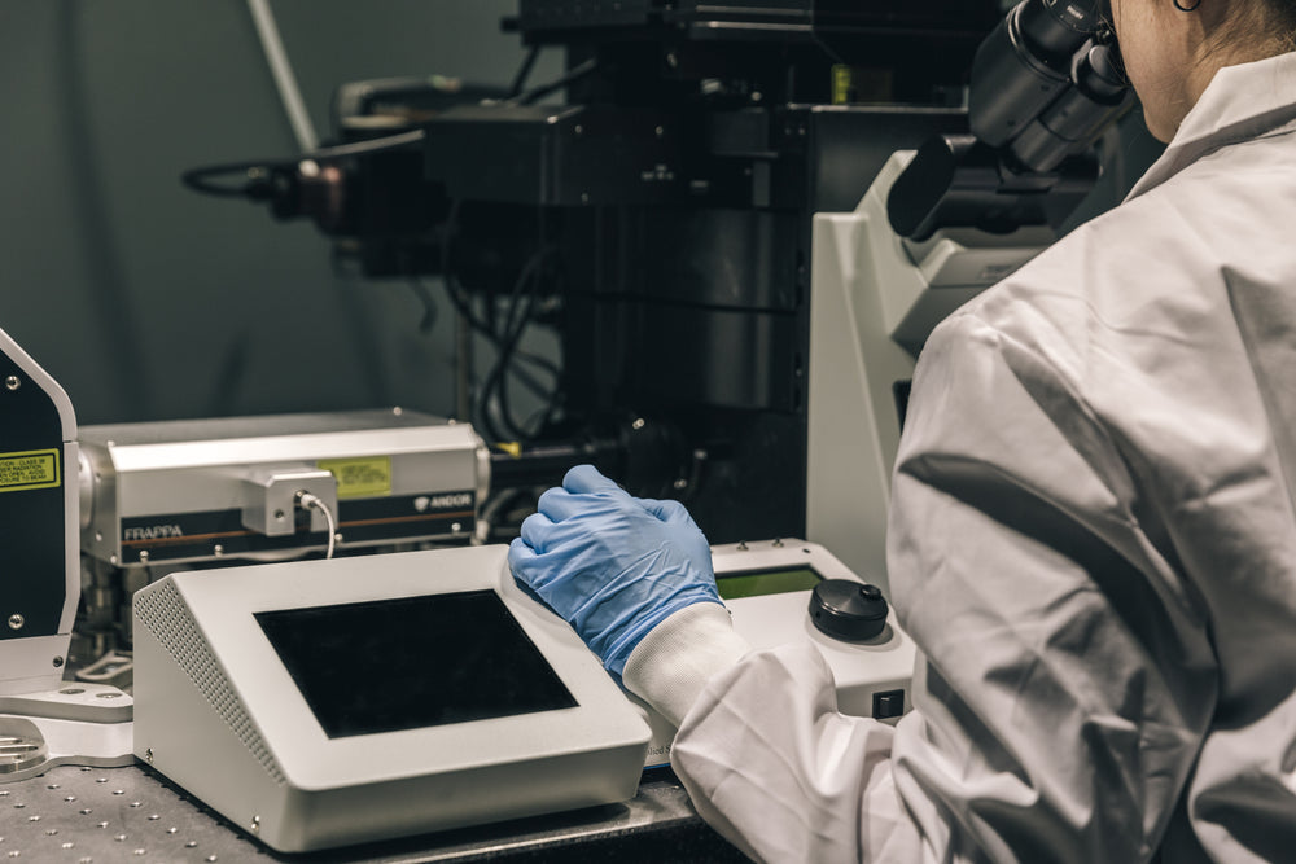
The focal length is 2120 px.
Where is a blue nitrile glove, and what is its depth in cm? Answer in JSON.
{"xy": [612, 561], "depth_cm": 116.4}
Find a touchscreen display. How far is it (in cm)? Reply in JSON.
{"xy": [414, 663], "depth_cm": 111.1}
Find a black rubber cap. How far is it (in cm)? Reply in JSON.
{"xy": [848, 610], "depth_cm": 122.7}
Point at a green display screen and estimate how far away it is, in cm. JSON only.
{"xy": [766, 582], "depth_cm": 131.9}
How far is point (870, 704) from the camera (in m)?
1.194
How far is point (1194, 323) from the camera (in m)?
0.948
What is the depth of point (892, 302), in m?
1.422
